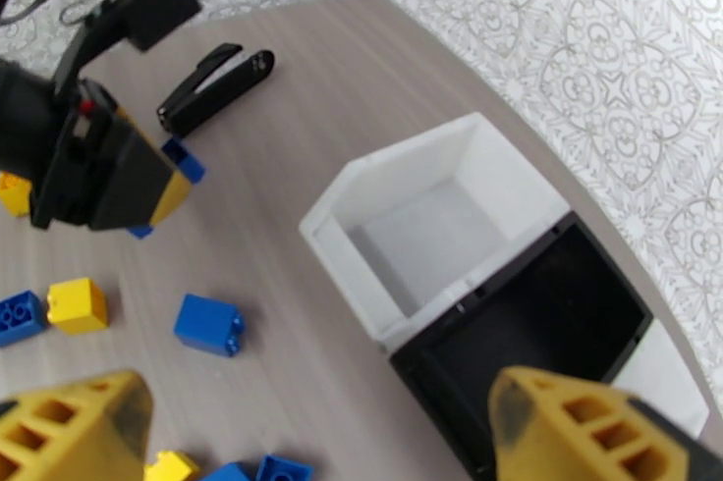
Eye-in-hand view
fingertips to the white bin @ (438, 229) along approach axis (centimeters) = 25
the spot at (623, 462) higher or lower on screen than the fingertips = lower
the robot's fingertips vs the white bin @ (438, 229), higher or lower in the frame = lower
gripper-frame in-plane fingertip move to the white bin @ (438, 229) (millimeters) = right by 98 / down by 106
